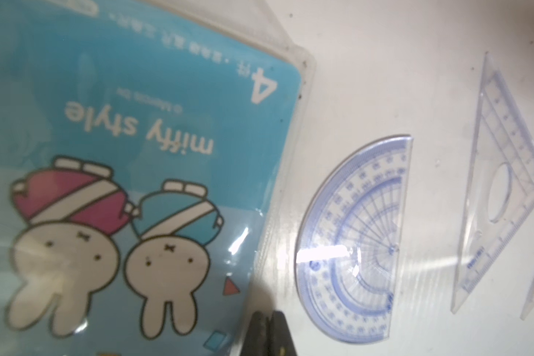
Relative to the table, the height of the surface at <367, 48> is 0 mm.
